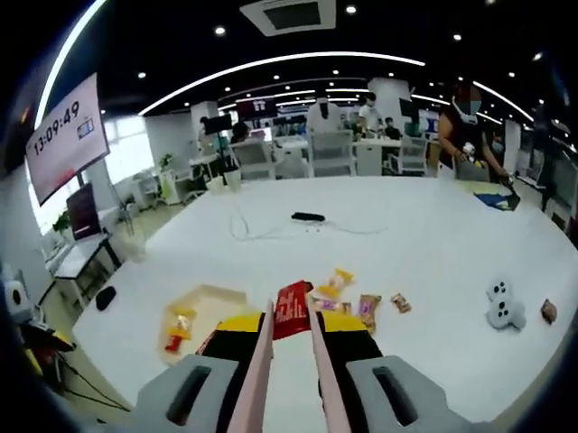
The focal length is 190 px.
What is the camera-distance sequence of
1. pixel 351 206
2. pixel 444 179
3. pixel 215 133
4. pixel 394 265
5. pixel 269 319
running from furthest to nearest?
pixel 215 133 > pixel 444 179 > pixel 351 206 > pixel 394 265 > pixel 269 319

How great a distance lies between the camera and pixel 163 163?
326.4cm

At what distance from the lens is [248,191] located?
3.284 ft

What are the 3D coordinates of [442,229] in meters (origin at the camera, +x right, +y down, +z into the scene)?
(0.487, 0.019, 0.483)

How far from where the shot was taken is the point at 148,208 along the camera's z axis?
361.2 centimetres

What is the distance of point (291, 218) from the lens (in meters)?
0.67

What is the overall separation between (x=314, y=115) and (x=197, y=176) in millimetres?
2537

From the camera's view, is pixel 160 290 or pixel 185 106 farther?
pixel 185 106

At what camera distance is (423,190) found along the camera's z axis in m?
0.78

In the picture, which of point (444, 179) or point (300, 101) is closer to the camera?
point (444, 179)

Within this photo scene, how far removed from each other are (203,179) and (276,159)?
8.584 feet

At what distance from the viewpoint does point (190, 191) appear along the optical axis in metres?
3.61

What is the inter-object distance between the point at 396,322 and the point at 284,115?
5.92m

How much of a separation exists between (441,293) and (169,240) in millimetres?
869

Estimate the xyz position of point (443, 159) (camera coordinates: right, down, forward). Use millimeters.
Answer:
(1144, -490, 1046)

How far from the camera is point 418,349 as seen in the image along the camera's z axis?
213 mm

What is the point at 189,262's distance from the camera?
19.80 inches

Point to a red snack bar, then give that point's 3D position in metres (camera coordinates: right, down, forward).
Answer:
(293, 308), at (0.000, 0.054, 0.113)
